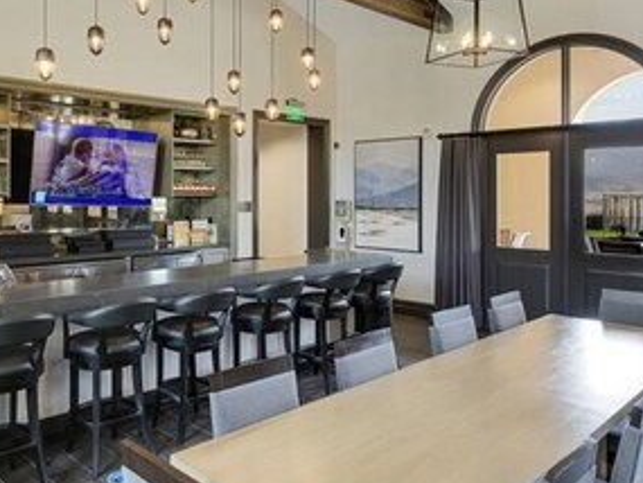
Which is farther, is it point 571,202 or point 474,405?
point 571,202

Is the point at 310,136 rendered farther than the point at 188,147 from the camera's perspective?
Yes

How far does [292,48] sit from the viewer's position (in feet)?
24.1

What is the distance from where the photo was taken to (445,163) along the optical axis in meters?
7.14

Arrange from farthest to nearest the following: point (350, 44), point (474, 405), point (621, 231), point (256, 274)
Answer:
point (350, 44)
point (621, 231)
point (256, 274)
point (474, 405)

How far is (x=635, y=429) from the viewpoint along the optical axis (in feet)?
6.65

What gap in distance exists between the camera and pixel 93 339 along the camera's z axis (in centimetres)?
309

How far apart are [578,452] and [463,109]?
5.88 meters

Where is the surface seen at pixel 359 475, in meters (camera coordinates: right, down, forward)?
(0.09, 0.65, 1.79)

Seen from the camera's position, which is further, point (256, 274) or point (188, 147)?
point (188, 147)

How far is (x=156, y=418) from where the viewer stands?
381 centimetres

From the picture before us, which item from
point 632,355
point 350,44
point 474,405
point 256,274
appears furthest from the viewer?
point 350,44

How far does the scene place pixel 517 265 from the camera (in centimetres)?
690

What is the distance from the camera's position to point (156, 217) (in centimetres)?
640

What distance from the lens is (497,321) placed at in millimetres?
3899

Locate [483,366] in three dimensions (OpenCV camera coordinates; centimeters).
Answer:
(70, 56, 295)

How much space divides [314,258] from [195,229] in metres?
2.15

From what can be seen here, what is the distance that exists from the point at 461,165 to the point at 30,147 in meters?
4.68

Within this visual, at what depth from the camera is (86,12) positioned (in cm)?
516

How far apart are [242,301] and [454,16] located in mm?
2507

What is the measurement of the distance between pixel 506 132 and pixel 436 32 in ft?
8.53

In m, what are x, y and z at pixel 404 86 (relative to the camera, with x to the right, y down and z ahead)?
(0.98, -1.95, 7.51)

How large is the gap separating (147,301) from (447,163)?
4727mm
